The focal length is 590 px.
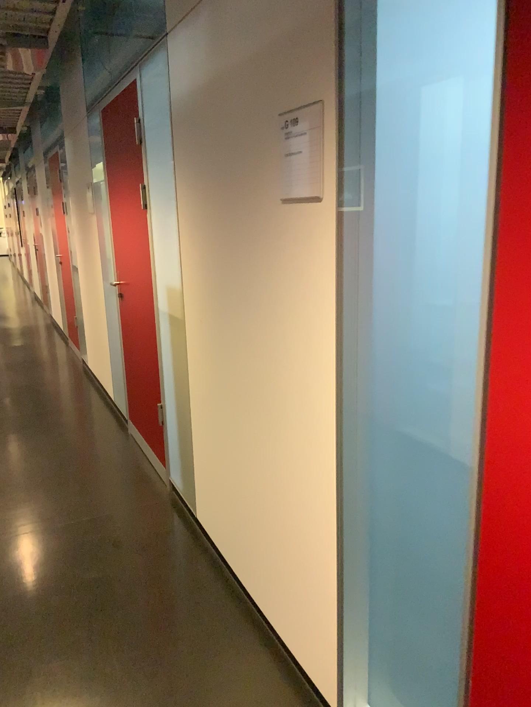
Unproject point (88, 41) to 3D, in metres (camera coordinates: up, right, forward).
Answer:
(2.08, -1.20, 4.01)

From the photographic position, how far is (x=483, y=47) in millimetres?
1003

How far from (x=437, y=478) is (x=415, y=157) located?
2.28 feet

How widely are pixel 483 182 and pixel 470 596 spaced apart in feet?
2.41

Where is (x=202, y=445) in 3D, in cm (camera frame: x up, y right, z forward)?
(-43, -27, 256)

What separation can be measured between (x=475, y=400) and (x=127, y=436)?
10.8 feet

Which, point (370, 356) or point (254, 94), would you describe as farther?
point (254, 94)

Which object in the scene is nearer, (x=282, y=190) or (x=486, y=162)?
(x=486, y=162)

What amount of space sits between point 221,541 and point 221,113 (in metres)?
1.67

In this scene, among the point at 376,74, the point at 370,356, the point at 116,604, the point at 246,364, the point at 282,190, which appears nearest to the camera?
the point at 376,74

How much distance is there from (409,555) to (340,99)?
1067 millimetres

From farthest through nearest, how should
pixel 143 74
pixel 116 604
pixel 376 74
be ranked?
pixel 143 74 > pixel 116 604 > pixel 376 74

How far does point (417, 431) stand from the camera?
1.34 meters

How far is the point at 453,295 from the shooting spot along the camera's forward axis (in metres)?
1.15

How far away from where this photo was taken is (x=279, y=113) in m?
1.54

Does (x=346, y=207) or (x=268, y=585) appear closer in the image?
(x=346, y=207)

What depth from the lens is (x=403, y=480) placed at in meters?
1.40

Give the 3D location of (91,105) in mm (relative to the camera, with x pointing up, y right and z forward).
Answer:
(1667, -1197, 4070)

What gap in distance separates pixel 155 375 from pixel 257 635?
4.86ft

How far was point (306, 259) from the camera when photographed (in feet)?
4.91

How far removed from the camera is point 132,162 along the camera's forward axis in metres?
3.48

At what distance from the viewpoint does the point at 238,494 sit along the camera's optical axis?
2.19m

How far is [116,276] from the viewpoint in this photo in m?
3.86
